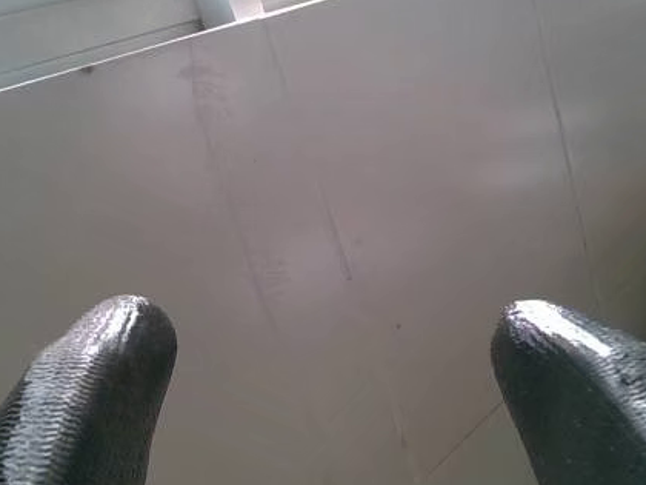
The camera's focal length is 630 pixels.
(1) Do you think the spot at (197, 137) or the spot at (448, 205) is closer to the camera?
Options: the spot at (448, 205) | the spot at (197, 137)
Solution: the spot at (197, 137)
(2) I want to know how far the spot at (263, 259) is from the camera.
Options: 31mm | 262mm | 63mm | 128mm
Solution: 262mm
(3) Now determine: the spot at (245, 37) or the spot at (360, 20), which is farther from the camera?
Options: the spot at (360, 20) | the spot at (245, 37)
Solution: the spot at (360, 20)
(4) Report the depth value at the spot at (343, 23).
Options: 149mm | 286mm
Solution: 286mm
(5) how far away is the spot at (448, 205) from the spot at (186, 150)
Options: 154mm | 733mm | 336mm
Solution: 154mm
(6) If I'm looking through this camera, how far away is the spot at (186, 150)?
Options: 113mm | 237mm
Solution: 237mm
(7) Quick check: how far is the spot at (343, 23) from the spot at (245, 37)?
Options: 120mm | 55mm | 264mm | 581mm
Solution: 55mm
